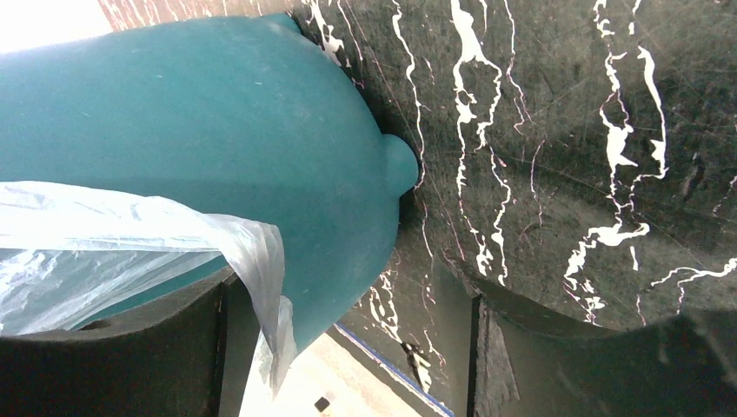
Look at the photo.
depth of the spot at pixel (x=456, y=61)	166 millimeters
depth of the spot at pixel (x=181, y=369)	78 millimeters
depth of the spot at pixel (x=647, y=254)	145 millimeters
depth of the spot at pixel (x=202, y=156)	144 millimeters
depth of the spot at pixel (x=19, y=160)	118 millimeters
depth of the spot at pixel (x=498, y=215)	193 millimeters
